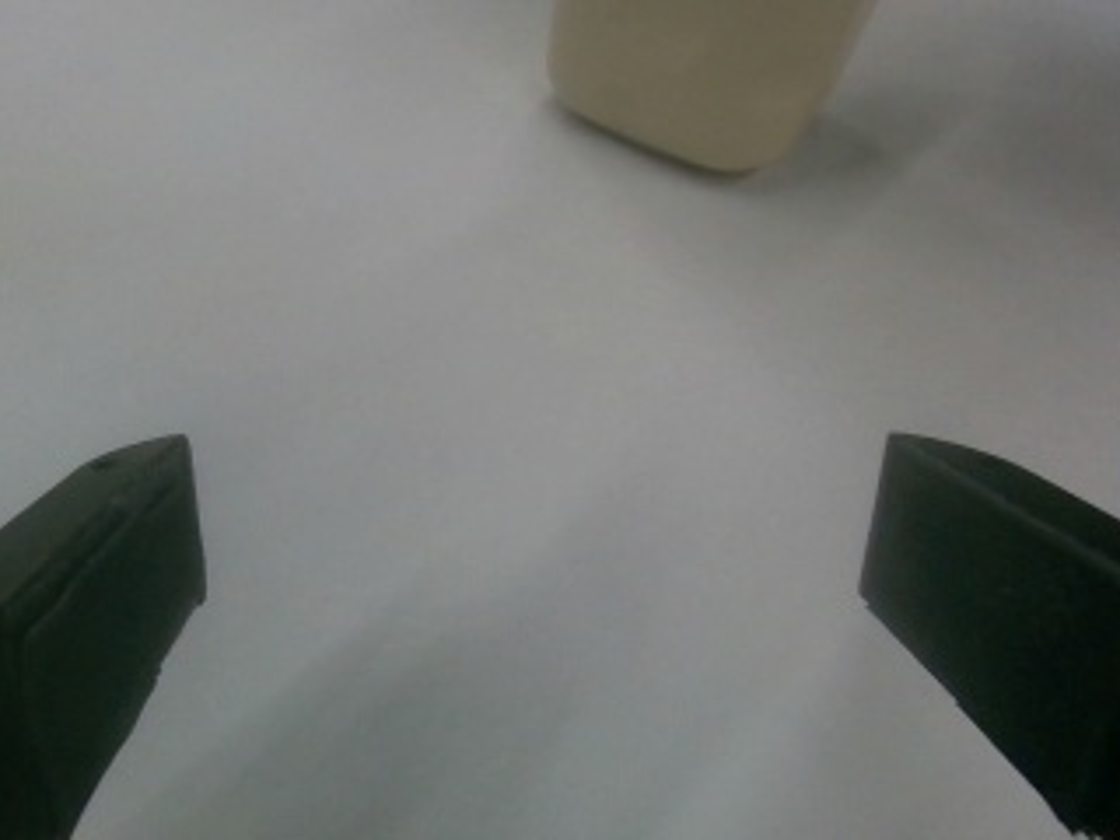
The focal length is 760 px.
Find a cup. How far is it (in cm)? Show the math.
Pixel: (705, 78)
Edge pixels: (554, 87), (831, 87)
Span in the image = 831 - 554 = 277 px
True span ~ 7.8 cm
Distance from the camera = focal length * true span / span in the image = 760 * 7.8 / 277 = 21.4 cm
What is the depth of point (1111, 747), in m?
0.062
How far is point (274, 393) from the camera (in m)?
0.173
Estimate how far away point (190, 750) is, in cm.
12.7
